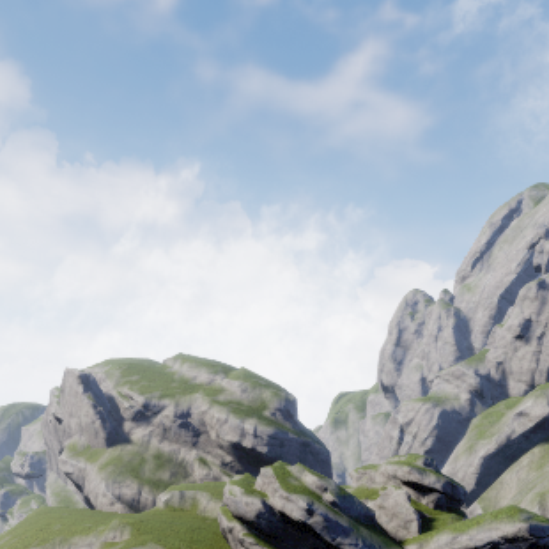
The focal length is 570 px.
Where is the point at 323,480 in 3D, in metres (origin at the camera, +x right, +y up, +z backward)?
(4.46, -19.77, -51.82)

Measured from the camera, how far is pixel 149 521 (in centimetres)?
5493

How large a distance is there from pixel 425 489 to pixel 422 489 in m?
0.34

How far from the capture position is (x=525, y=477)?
7976 centimetres

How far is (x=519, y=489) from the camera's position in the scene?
76690mm

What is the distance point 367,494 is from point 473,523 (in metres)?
13.2

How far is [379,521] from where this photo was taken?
55.1 meters

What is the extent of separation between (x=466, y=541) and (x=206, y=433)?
123 feet

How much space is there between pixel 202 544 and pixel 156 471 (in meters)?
21.2

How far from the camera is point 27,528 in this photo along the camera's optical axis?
5657 centimetres

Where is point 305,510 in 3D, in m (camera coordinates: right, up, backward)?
(2.72, -21.16, -47.91)

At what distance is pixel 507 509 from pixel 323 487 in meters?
15.6

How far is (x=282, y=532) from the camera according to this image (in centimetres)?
4914

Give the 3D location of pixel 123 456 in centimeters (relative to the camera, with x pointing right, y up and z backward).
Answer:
(-2090, -2561, -7298)

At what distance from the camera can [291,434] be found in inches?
2955

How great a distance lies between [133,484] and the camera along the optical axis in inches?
2706

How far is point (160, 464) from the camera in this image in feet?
238
